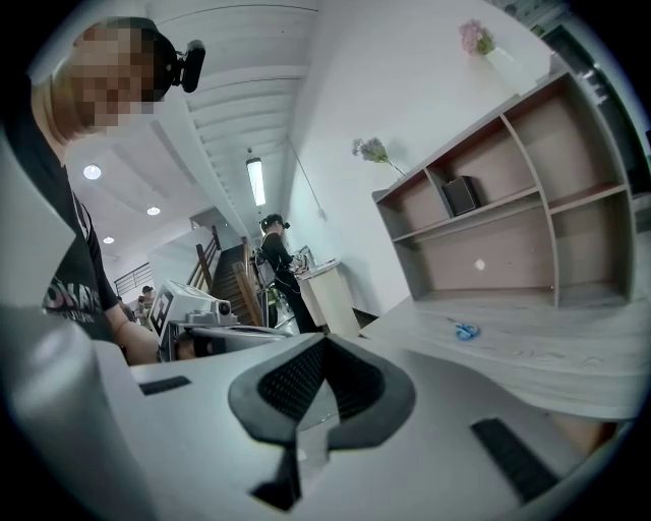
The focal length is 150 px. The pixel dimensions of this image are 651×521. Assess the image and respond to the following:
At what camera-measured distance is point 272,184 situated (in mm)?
2243

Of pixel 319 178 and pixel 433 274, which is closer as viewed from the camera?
pixel 433 274

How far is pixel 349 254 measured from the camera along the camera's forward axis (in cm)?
127.9

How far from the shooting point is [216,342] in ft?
0.35

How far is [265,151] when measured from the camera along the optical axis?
1581mm

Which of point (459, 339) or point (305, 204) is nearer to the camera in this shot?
point (459, 339)

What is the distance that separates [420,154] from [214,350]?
727mm

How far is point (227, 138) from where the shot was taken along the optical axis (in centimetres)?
117.9

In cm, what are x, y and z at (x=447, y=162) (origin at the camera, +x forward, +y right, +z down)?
(34.7, 36.7, -29.1)

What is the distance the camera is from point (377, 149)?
497 millimetres

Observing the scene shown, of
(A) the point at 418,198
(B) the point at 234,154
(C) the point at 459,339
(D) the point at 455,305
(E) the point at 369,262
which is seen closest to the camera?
(C) the point at 459,339

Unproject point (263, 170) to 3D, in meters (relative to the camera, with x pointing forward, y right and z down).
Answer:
(1.884, -0.848, -1.226)

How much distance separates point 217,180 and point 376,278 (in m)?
2.04

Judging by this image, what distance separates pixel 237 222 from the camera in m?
2.63

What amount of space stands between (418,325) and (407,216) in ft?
1.41

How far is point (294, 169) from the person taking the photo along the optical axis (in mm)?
1654

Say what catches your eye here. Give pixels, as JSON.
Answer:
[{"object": "person", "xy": [275, 266]}]

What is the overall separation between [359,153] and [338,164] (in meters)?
0.47
